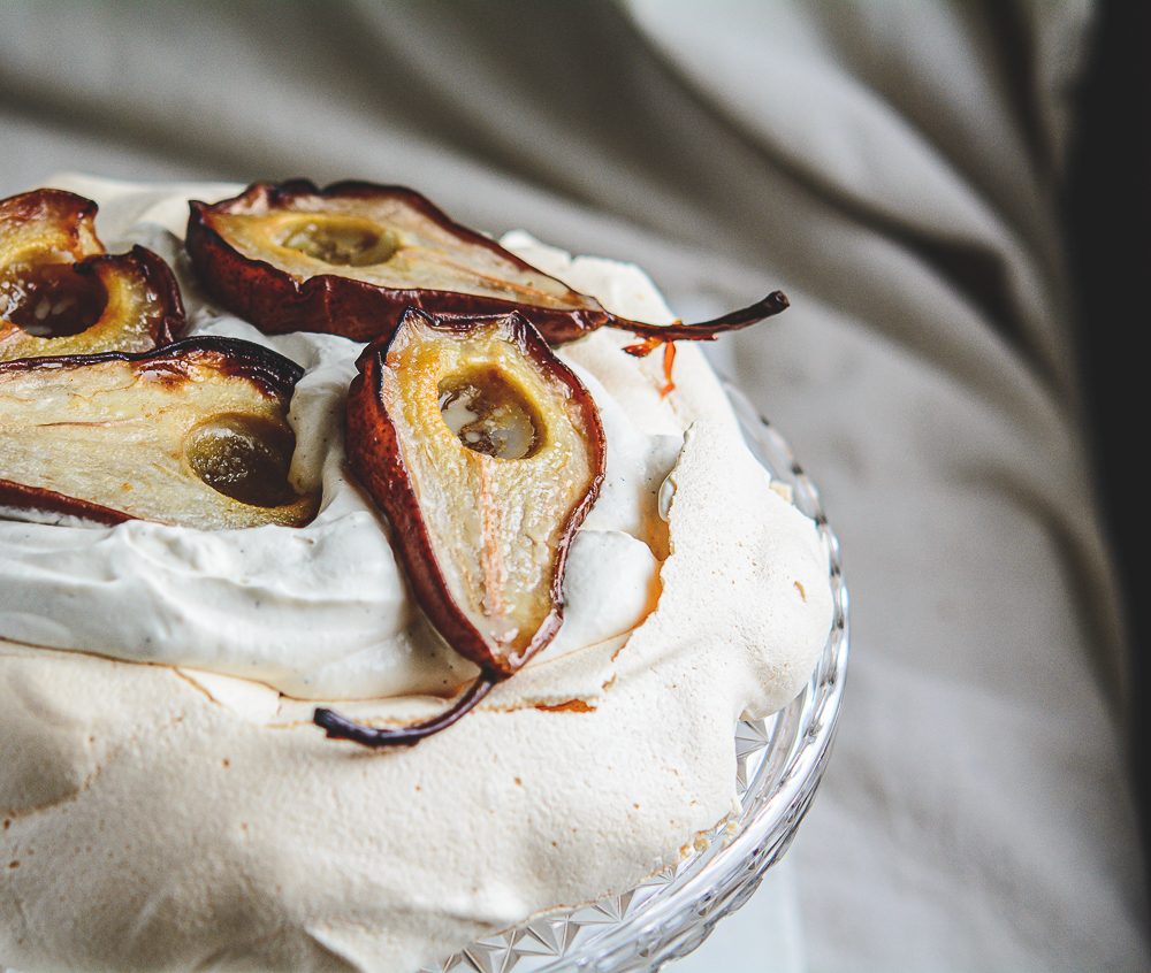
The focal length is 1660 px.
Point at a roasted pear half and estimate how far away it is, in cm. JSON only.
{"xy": [389, 267], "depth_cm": 31.8}
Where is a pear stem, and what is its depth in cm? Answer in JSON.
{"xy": [402, 734], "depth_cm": 25.8}
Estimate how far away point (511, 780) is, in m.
0.271
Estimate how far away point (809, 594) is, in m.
0.310
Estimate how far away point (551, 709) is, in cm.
27.6
